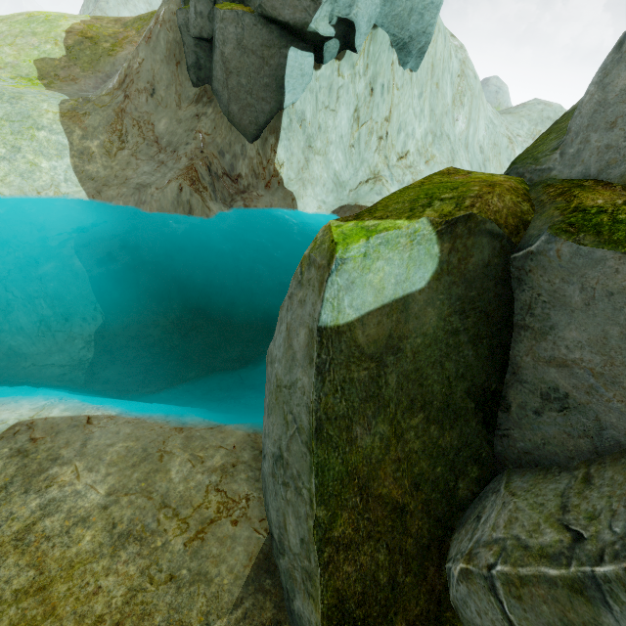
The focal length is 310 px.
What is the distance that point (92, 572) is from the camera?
4.76 metres

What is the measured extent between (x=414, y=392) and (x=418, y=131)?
2146cm

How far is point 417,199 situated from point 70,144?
19.5 m

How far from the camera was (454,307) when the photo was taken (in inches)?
152

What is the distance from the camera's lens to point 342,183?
19.3 meters

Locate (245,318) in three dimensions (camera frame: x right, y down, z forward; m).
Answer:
(-3.64, 0.29, 16.75)

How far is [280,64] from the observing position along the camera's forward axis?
15805 mm

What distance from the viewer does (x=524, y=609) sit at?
94.5 inches

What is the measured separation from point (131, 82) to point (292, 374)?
2048 centimetres

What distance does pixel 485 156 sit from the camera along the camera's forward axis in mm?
26031

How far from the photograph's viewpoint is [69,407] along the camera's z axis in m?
7.03

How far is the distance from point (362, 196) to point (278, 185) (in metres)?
5.10

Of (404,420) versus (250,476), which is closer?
(404,420)

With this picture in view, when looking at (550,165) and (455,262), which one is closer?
(455,262)

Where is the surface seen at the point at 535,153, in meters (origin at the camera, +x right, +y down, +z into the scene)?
(3.32, -2.38, 4.66)

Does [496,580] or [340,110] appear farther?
[340,110]

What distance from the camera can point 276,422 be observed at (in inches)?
205

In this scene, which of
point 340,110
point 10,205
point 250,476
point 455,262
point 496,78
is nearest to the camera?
point 455,262

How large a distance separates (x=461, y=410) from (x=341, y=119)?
751 inches

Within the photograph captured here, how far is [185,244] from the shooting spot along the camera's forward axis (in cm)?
1612

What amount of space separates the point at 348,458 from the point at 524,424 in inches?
83.3

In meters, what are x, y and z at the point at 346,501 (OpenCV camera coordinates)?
(0.44, 2.46, 4.09)

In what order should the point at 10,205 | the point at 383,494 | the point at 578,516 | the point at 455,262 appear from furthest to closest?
the point at 10,205 > the point at 383,494 > the point at 455,262 > the point at 578,516
